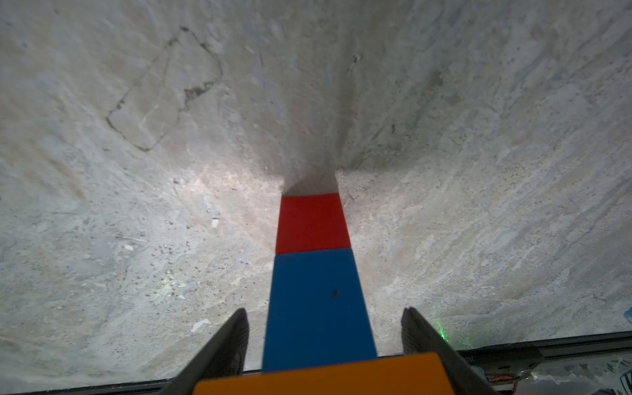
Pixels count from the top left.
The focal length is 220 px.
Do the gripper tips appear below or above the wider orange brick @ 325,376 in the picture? above
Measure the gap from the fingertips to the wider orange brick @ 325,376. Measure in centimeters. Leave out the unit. 4.1
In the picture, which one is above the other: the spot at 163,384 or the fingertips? the fingertips
